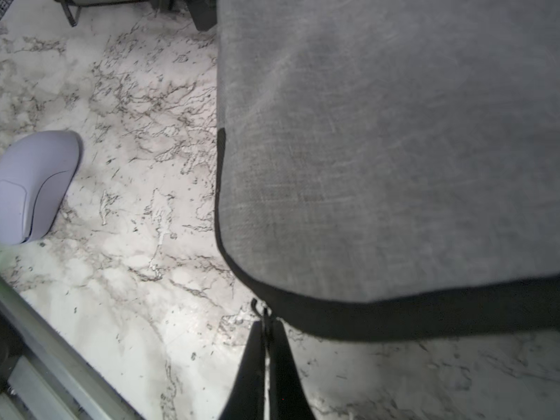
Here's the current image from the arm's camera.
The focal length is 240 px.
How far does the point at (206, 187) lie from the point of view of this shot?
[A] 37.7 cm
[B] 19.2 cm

[B]

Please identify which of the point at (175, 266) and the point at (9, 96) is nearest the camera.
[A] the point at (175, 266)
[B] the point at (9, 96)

[A]

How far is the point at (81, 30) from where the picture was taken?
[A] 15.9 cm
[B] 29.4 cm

[B]

